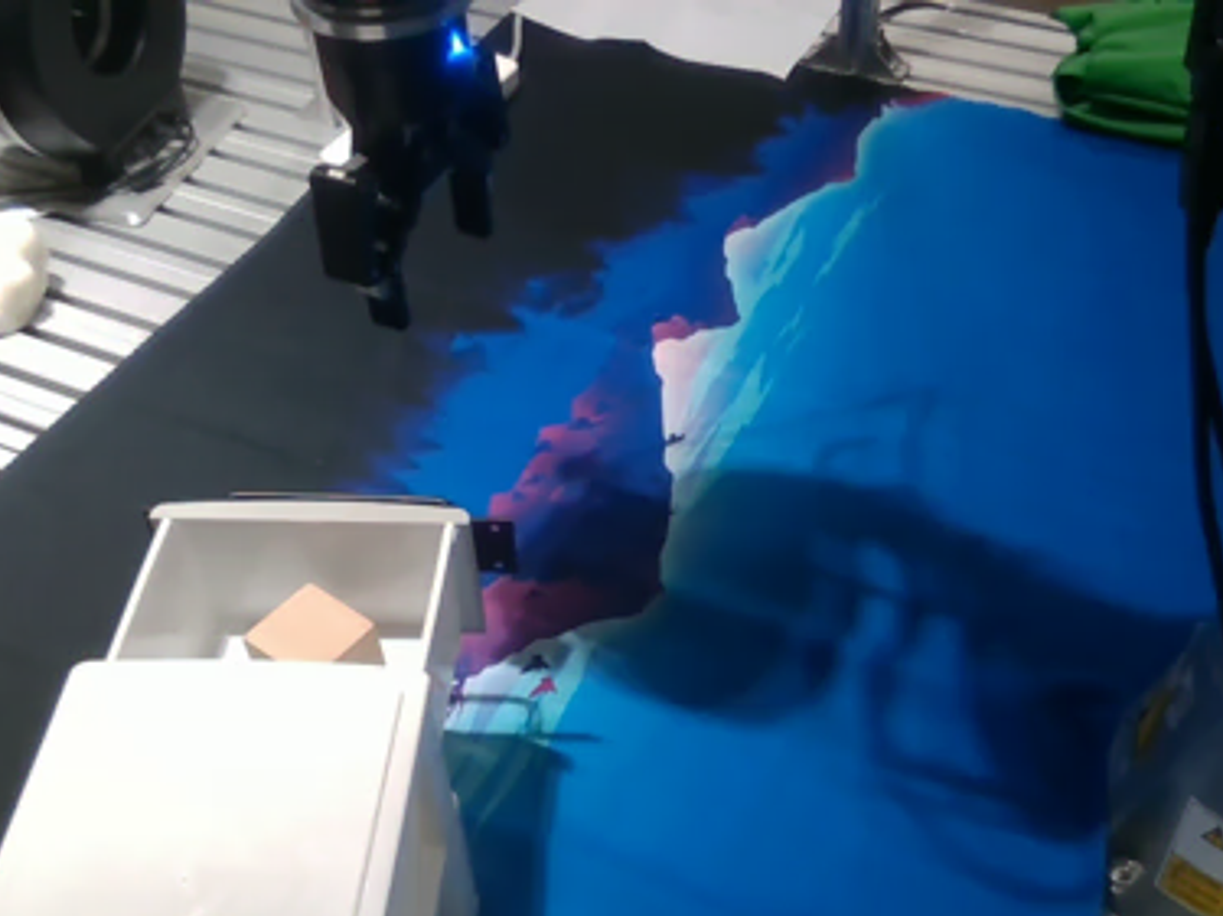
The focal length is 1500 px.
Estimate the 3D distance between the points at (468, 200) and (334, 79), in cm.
13.7
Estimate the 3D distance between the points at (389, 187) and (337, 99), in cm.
4.9
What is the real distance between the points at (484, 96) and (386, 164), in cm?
9.7
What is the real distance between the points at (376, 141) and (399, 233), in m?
0.050
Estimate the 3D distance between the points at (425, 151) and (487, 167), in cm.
8.0
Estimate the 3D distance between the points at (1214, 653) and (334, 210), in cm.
47.0
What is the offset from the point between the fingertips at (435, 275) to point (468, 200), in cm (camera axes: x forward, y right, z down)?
0.9, 1.7, -4.4
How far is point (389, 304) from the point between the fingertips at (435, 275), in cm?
5.5
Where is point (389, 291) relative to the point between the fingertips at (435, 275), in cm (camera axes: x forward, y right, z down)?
-5.0, -1.7, 1.9
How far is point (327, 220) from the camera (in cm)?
73.6
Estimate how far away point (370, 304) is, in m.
0.789
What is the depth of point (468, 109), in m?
0.818
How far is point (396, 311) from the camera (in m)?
0.794
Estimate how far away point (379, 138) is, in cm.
72.9
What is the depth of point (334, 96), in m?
0.727
